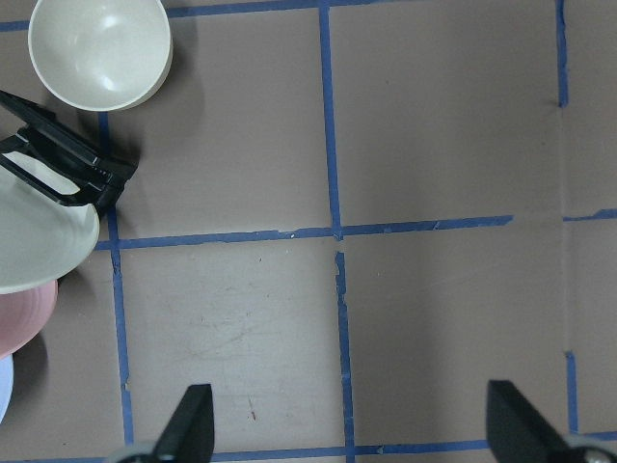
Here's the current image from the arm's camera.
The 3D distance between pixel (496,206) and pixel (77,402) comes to 500 mm.
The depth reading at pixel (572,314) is 473 mm.
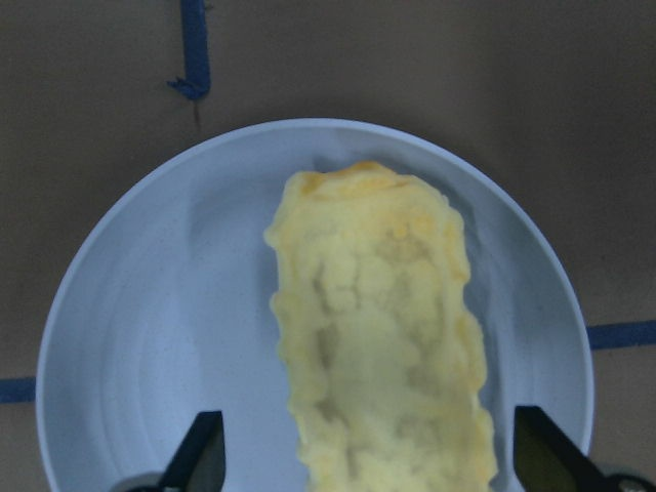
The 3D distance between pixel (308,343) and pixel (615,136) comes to 156 mm.
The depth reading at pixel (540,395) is 184 mm.
